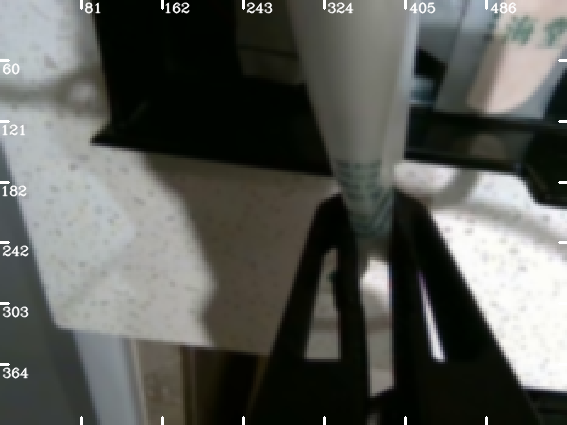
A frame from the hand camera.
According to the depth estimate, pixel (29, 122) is 0.202 m from the camera.
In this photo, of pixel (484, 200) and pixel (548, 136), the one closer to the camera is pixel (548, 136).
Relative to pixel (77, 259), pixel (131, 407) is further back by 0.473 m.
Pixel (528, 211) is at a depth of 0.197 m.
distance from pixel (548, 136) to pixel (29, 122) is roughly 0.192 m
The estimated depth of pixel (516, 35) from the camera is 0.139 m.
